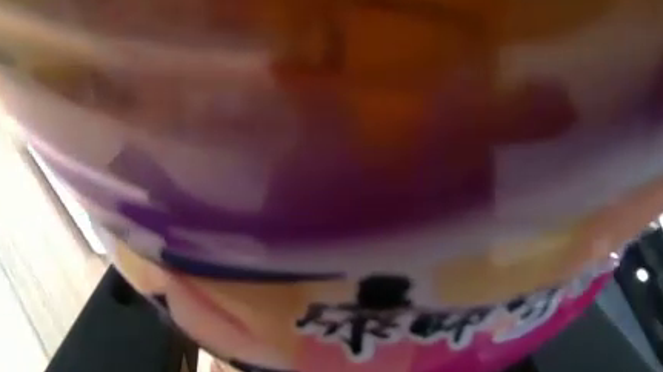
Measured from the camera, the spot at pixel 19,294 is 28.1 cm away.
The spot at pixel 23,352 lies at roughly 26.4 cm from the camera.
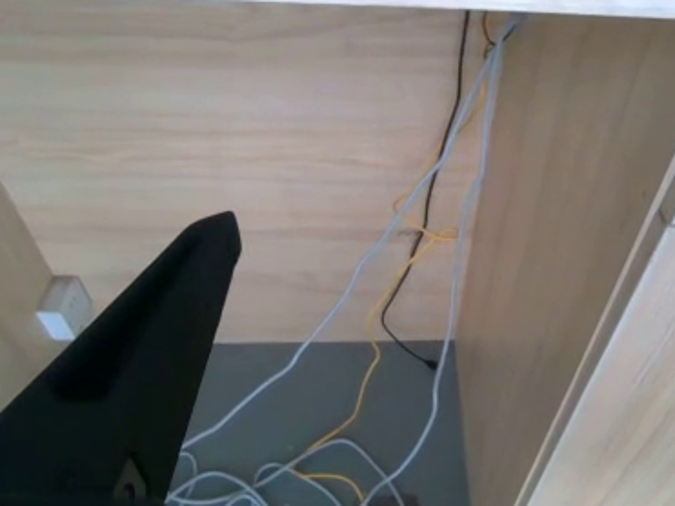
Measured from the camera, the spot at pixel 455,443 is 111.1 cm away.
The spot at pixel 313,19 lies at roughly 79.5 cm from the camera.
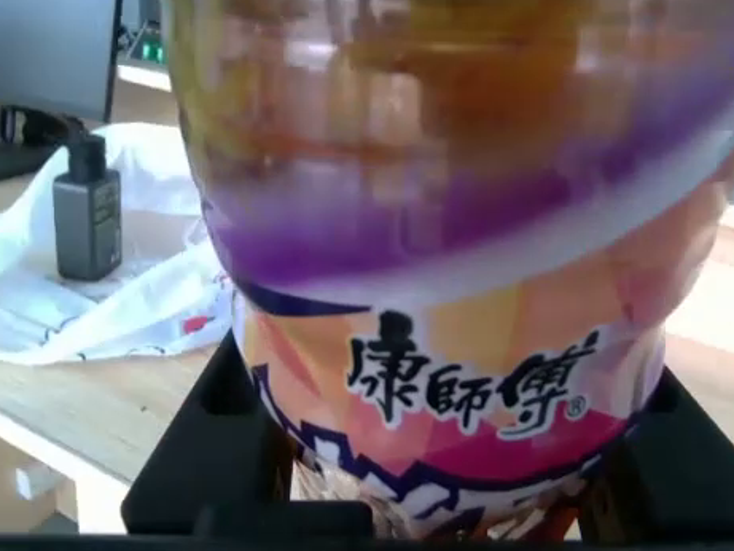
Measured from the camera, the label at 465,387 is 6.3 cm away.
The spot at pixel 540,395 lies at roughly 6.5 cm from the camera.
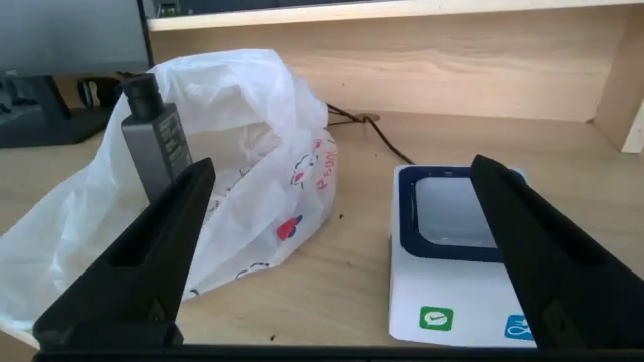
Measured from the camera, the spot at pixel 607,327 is 6.4 cm away.
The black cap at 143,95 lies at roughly 33.5 cm from the camera.
